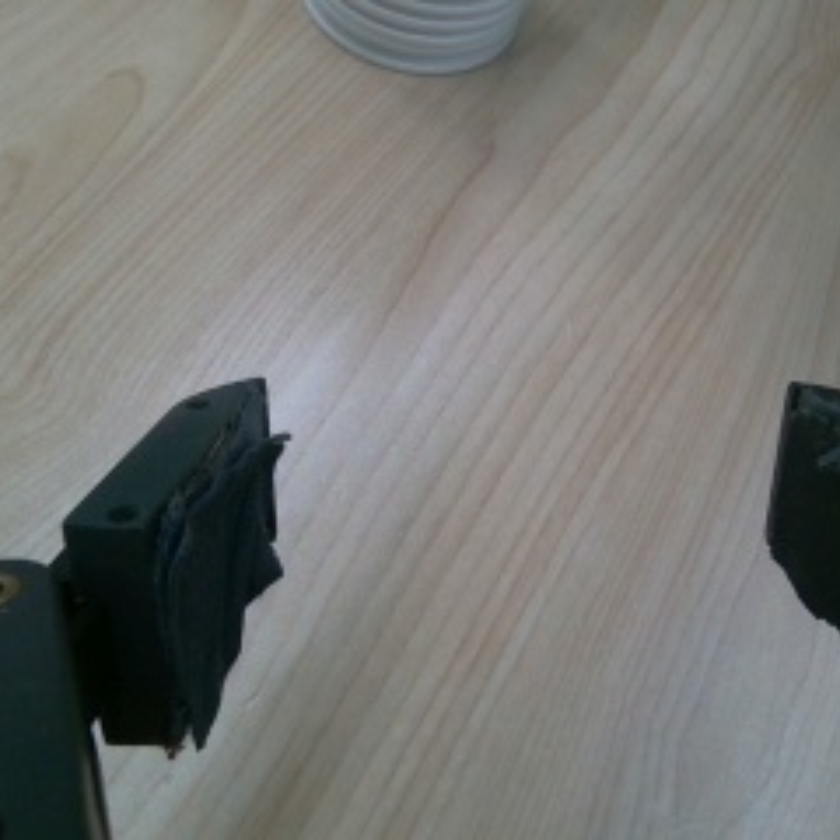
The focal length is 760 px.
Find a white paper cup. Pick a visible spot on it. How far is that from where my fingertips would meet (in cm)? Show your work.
Where the fingertips would meet: pixel (517, 463), depth ~ 11.2 cm
White paper cup: pixel (418, 36), depth ~ 22.5 cm
Forward = object depth - fingertip depth = 22.5 - 11.2 = 11.3 cm
Right of the fingertips ~ -1.9 cm
Down from the fingertips ~ -12.0 cm
Total distance = sqrt(forward**2 + right**2 + down**2) = sqrt(11.3**2 + (-1.9)**2 + (-12.0)**2) = 16.6 cm
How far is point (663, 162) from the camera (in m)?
0.242
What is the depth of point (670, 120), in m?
0.251
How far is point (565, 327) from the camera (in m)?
0.208
